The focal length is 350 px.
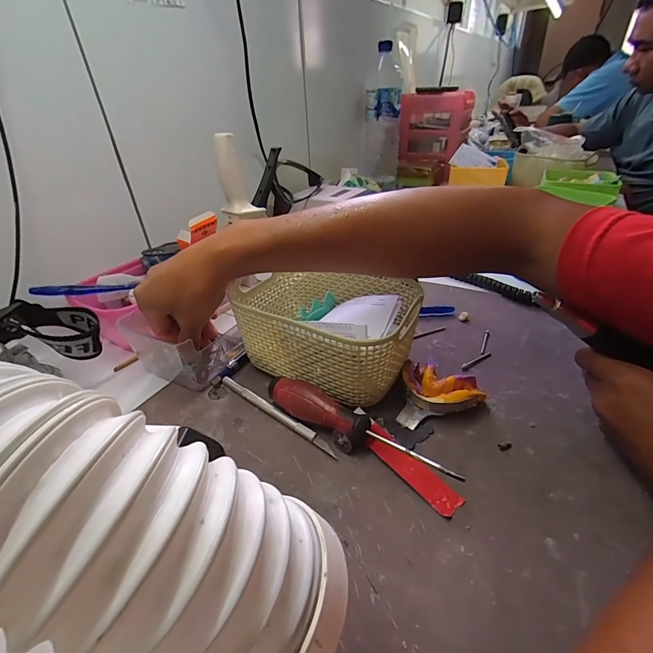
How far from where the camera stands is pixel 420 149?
39.87 inches

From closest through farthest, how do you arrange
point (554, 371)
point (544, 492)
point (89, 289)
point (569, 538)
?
point (569, 538)
point (544, 492)
point (554, 371)
point (89, 289)

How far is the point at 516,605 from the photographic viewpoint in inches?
7.43

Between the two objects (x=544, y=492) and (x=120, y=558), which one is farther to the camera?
(x=544, y=492)

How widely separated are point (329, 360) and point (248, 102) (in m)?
0.47

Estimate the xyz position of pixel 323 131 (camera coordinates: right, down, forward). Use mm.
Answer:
(-7, -457, 820)

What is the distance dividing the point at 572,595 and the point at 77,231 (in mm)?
573

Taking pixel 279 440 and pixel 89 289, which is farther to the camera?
pixel 89 289

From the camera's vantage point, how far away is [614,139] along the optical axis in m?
1.16

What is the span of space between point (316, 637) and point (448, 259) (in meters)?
0.25

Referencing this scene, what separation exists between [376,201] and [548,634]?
278mm

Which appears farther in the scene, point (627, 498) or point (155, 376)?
point (155, 376)

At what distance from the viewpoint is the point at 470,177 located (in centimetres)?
84.0

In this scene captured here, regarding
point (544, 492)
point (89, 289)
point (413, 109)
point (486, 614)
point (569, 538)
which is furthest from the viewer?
point (413, 109)

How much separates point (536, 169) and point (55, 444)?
102.0cm

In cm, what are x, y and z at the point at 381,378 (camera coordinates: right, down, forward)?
(4.4, 4.2, 28.3)

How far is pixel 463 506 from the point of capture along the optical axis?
235 mm

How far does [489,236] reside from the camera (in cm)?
26.6

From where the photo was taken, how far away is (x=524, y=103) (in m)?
2.27

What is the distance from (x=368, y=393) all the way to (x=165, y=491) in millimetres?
209

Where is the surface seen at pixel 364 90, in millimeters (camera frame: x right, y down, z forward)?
(85, -538, 797)

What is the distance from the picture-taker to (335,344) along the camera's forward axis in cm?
26.3

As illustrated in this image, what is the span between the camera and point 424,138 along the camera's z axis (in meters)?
0.99
